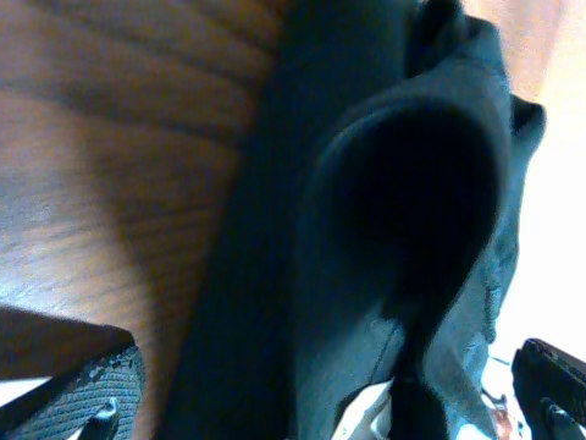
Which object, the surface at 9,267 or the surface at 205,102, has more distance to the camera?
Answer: It's the surface at 205,102.
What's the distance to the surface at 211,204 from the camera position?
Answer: 11.3 centimetres, roughly.
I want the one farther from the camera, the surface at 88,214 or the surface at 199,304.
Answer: My answer is the surface at 199,304.
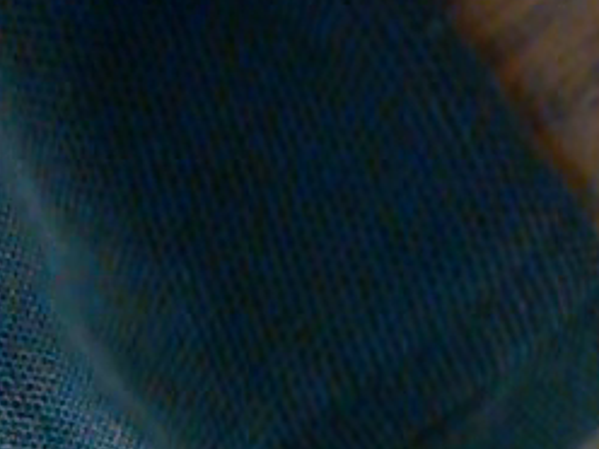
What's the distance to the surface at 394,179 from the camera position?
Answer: 6.1 centimetres, roughly.
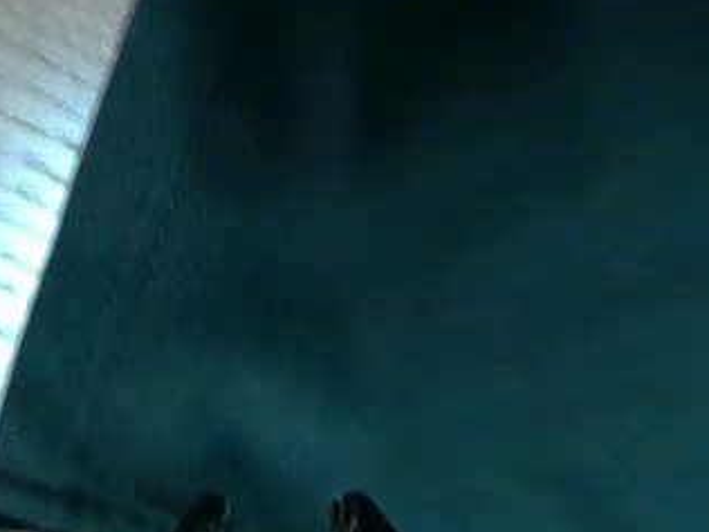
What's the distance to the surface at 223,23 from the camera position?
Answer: 12.8 centimetres, roughly.
